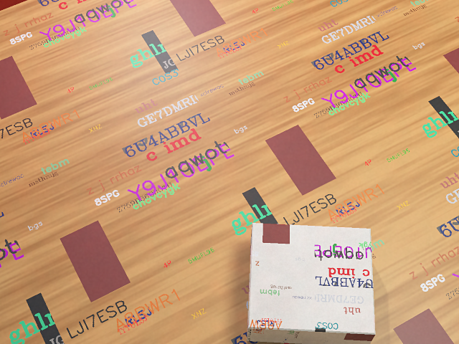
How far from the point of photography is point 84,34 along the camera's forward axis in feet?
2.054

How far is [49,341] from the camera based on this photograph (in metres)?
0.500

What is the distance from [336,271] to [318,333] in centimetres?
4.2

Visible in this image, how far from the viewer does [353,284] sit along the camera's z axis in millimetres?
490

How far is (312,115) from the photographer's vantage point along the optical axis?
0.589 metres

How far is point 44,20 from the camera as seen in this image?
2.077 ft

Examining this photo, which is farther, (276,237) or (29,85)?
(29,85)

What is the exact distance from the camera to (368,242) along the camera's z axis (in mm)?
505

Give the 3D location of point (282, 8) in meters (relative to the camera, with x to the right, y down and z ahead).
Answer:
(0.045, -0.139, 0.642)

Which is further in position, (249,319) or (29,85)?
(29,85)

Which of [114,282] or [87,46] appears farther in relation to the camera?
[87,46]

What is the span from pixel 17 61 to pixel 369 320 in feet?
1.134

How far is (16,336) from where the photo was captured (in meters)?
0.502

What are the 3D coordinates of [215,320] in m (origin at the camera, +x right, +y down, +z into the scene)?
(-0.009, 0.100, 0.508)

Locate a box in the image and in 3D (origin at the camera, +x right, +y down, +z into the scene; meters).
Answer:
[310,284], at (0.053, 0.073, 0.490)

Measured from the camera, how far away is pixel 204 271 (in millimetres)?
525

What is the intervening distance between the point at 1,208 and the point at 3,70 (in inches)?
4.92

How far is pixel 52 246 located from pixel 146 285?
0.241 ft
